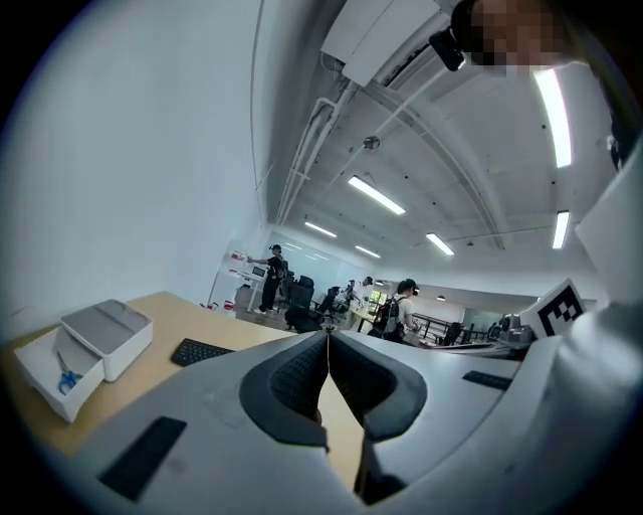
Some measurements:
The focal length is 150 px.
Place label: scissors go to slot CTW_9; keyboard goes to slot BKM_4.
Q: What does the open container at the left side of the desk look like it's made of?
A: It looks like it's made of white plastic.
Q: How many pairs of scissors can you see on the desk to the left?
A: One pair
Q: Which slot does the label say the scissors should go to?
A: Slot CTW_9
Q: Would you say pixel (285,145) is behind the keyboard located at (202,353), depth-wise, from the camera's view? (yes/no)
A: Yes
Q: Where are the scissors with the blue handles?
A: They are in the open white container on the desk.
